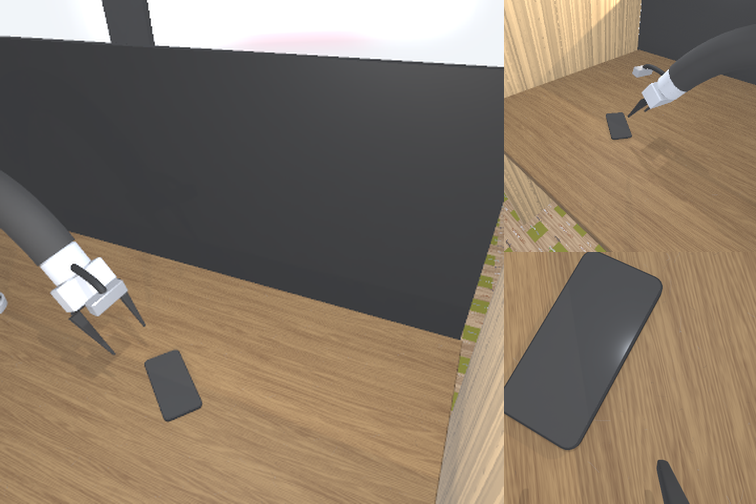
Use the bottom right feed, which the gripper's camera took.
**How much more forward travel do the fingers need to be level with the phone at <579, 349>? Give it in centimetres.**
10.9 centimetres

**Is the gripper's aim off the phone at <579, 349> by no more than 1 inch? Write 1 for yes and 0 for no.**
1

